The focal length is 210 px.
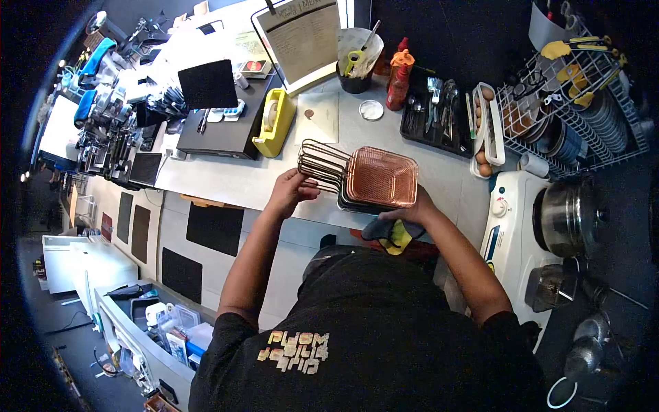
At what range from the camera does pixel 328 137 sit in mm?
619

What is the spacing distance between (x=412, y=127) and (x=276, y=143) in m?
0.44

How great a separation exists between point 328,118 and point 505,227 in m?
0.65

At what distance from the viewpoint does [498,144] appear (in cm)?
51.7

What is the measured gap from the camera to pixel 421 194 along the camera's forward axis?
0.48 meters

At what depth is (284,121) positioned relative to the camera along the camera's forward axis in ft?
1.98

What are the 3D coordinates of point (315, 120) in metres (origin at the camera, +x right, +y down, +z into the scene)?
(-0.091, -0.302, 0.618)

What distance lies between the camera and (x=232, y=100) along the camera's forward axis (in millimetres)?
476

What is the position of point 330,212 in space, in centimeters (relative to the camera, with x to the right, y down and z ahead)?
(-3.8, -0.8, 61.0)

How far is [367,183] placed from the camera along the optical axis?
1.459 feet

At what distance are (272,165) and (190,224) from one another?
1.55m

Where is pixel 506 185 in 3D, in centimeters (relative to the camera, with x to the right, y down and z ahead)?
(51.3, -9.5, 51.6)

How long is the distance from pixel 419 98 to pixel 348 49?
0.29 metres

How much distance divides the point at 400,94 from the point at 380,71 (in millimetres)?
179

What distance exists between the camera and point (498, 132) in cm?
51.7

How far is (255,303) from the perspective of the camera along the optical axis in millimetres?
367

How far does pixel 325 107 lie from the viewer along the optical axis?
2.030 ft
